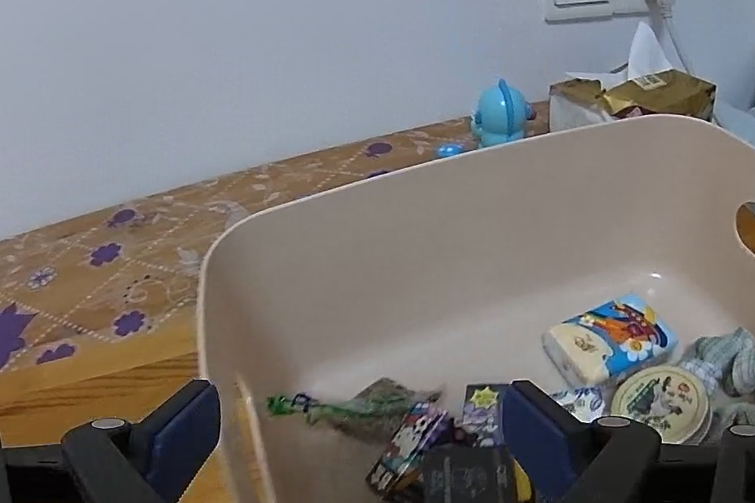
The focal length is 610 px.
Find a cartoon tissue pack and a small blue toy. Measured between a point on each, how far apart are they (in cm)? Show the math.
Cartoon tissue pack: at (609, 336), depth: about 31.9 cm
Small blue toy: at (499, 112), depth: about 50.2 cm
Gap in the image plane: about 16.6 cm
Depth gap = 50.2 - 31.9 = 18.3 cm
Straight-line distance = sqrt(gap in the image plane^2 + depth gap^2) = sqrt(16.6^2 + 18.3^2) = 24.7 cm
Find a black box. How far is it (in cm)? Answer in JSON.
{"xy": [465, 490], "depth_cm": 22.6}
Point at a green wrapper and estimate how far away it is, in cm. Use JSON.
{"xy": [355, 406], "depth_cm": 28.4}
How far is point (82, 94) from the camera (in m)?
0.494
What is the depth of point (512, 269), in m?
0.356
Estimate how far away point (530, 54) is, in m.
0.595
